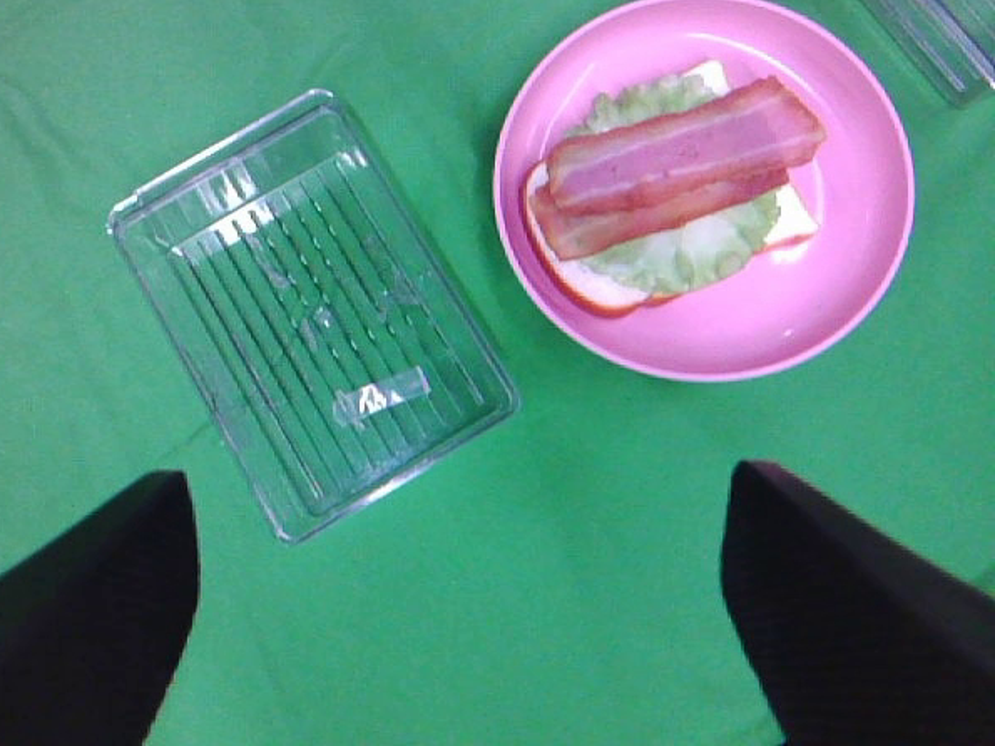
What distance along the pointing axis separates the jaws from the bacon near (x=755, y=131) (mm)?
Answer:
318 mm ahead.
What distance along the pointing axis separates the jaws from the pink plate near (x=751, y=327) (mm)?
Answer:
Around 297 mm forward.
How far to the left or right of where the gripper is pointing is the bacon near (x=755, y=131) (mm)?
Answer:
Around 155 mm to the right.
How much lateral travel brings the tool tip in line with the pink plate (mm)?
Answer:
About 158 mm to the right.
